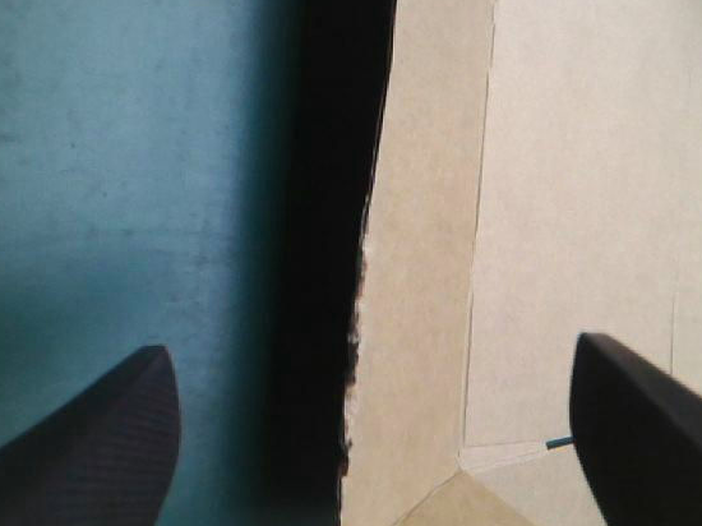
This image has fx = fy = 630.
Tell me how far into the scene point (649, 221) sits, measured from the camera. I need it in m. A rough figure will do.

0.36

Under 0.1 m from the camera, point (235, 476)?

Nope

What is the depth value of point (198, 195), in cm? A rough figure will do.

20

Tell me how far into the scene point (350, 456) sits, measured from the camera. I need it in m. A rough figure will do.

0.19

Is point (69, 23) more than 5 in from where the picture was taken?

Yep

